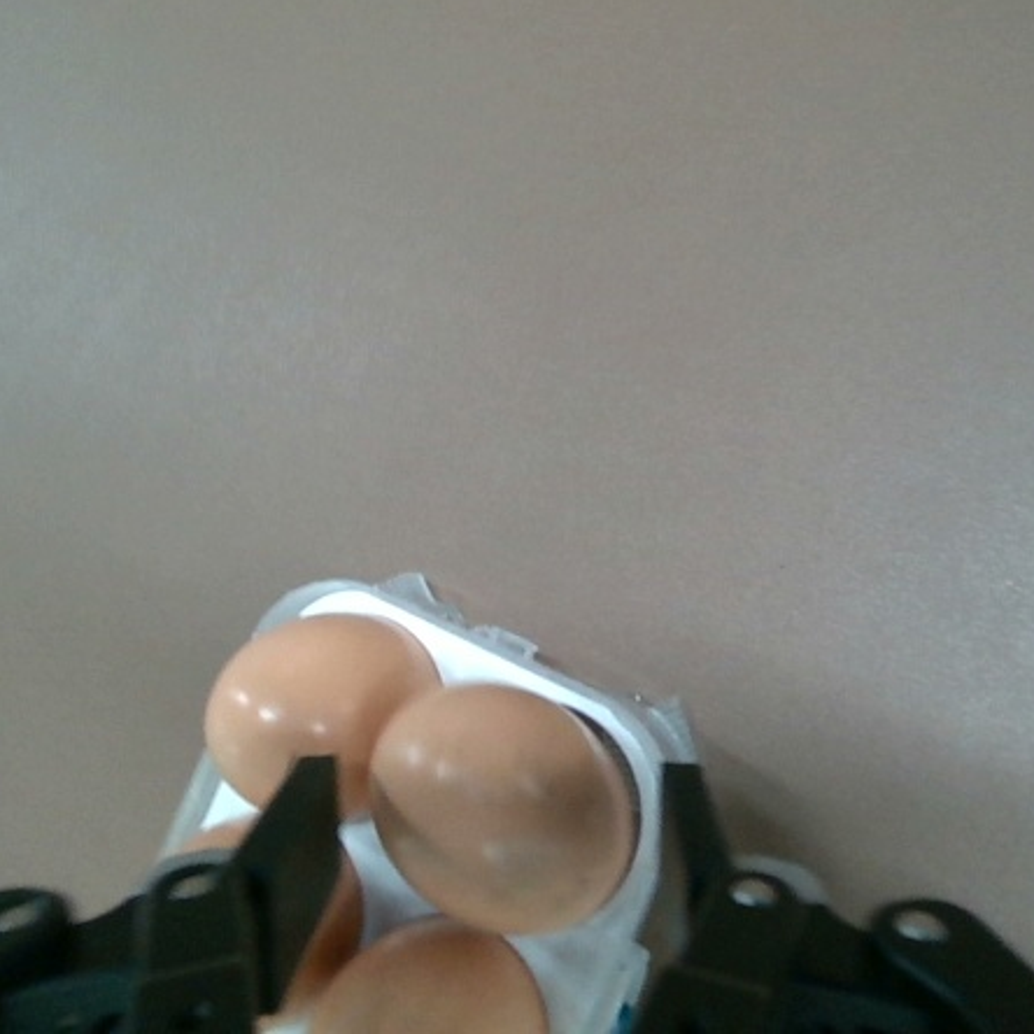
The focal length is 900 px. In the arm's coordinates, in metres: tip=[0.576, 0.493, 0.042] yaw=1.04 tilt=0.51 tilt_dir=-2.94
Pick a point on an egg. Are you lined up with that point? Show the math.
Egg: at (501, 797)
Going straight down, the gripper lands at: (503, 806)
Gap right in the image ≈ 0.010 m
Gap up in the image ≈ 0.003 m
Image right, in the arm's axes = (cos(yaw), sin(yaw)) = (cos(1.04), sin(1.04)) = (0.506, 0.862)
Image up, in the arm's axes = (-sin(yaw), cos(yaw)) = (-0.862, 0.506)
Move = gap right × image right + gap up × image up = 0.010 × (0.506, 0.862) + 0.003 × (-0.862, 0.506) = (0.002, 0.010) m
Target = tip + move = (0.576, 0.493) + (0.002, 0.010) = (0.578, 0.503) m
Distance to move = √(0.002² + 0.010²) = 0.010 m
Lined up (within 0.02 m)? 0.010 < 0.02, so yes
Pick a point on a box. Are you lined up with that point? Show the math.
Box: at (511, 653)
Going straight down, the gripper lands at: (503, 806)
Gap right in the image ≈ -0.006 m
Gap up in the image ≈ 0.029 m
Image right, in the arm's axes = (cos(yaw), sin(yaw)) = (cos(1.04), sin(1.04)) = (0.506, 0.862)
Image up, in the arm's axes = (-sin(yaw), cos(yaw)) = (-0.862, 0.506)
Move = gap right × image right + gap up × image up = -0.006 × (0.506, 0.862) + 0.029 × (-0.862, 0.506) = (-0.028, 0.010) m
Target = tip + move = (0.576, 0.493) + (-0.028, 0.010) = (0.548, 0.503) m
Distance to move = √((-0.028)² + 0.010²) = 0.030 m
Lined up (within 0.02 m)? 0.030 ≥ 0.02, so no
